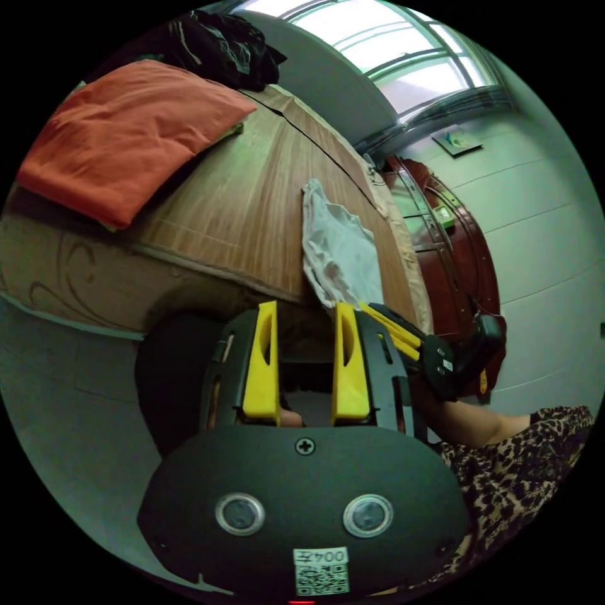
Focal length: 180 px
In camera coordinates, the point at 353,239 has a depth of 51 centimeters.
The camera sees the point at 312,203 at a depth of 39 centimeters.
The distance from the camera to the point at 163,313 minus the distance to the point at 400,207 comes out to -117 centimeters.
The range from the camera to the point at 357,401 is 7 centimeters.
